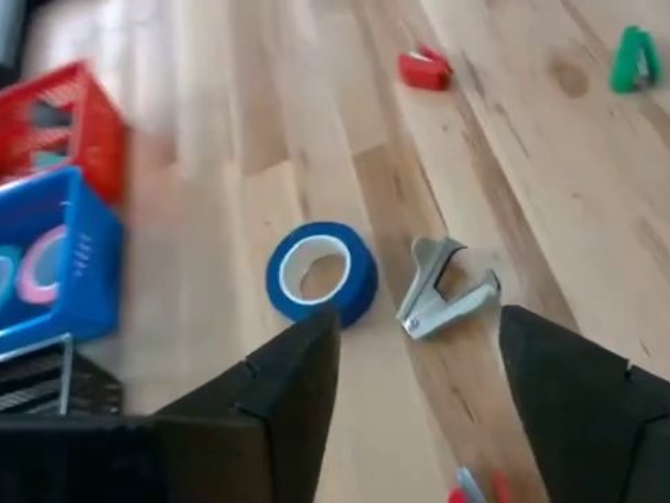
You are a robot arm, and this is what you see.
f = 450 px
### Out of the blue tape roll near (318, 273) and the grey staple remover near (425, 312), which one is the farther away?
The blue tape roll.

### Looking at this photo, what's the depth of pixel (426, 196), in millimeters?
It's 284 mm away.

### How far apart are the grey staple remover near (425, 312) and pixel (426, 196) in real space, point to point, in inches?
Close to 3.2 in.

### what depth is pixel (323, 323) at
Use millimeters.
The camera is 94 mm from pixel (323, 323).

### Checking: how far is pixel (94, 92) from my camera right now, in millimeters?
384 mm.

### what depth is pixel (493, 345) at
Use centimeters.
I'd say 23.0 cm.

